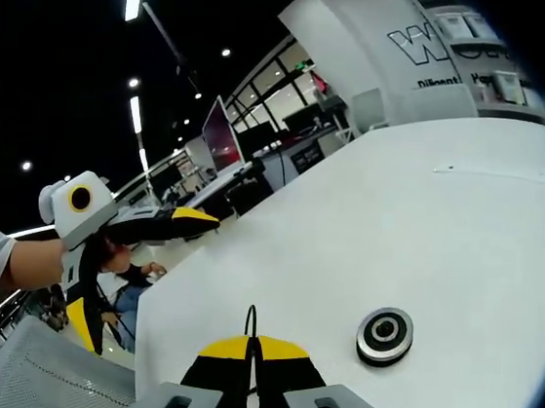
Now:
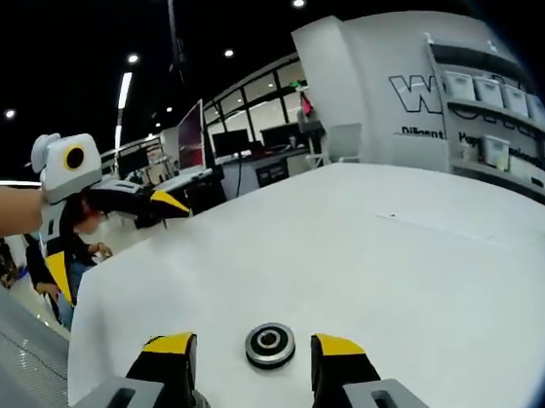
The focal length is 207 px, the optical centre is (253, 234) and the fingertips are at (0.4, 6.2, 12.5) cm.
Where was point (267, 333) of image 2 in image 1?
[382, 322]
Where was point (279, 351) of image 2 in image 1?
[398, 342]
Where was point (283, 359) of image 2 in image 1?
[402, 352]
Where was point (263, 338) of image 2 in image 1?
[378, 328]
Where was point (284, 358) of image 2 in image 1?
[404, 350]
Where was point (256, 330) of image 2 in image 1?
[369, 319]
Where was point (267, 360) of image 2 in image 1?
[385, 356]
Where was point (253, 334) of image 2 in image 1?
[365, 325]
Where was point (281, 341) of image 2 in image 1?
[399, 329]
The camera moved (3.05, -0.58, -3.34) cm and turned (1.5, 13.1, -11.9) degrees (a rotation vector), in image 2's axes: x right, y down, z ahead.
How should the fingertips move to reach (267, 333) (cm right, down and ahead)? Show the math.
In image 1: (382, 322)
Lens distortion: too large to triangulate
Depth ≈ 16.1 cm
Right of the camera ≈ 1.2 cm
Down from the camera ≈ 8.5 cm
From the fingertips = (right, down, depth) − fingertips = (1.2, 8.5, 16.1) − (0.4, 6.2, 12.5) = (0.8, 2.3, 3.6) cm
Between the fingers? no
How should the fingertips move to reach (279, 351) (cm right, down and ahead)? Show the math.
In image 1: (398, 342)
Lens distortion: too large to triangulate
Depth ≈ 14.4 cm
Right of the camera ≈ 2.0 cm
Down from the camera ≈ 9.3 cm
From the fingertips = (right, down, depth) − fingertips = (2.0, 9.3, 14.4) − (0.4, 6.2, 12.5) = (1.6, 3.1, 1.9) cm
Between the fingers? no
